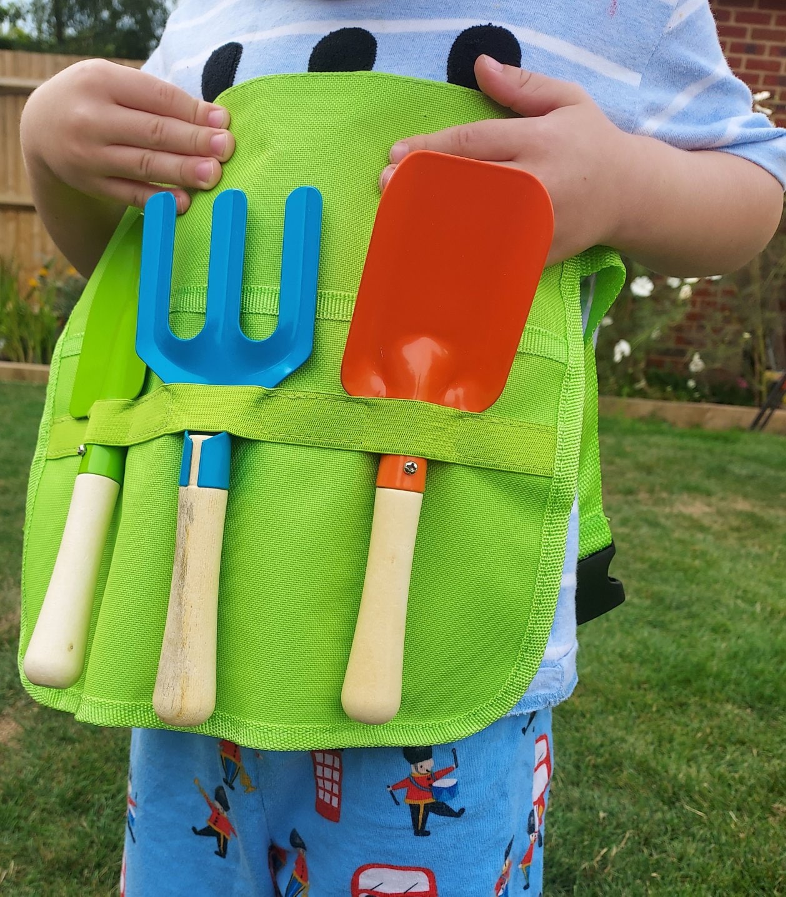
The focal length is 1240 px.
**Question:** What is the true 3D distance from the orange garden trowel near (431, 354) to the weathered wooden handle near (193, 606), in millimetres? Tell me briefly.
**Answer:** Straight-line distance, the orange garden trowel near (431, 354) to the weathered wooden handle near (193, 606): 128 millimetres.

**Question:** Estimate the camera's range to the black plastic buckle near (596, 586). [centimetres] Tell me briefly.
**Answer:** The camera is separated from the black plastic buckle near (596, 586) by 54.6 centimetres.

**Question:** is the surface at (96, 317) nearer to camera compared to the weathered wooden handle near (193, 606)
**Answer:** no

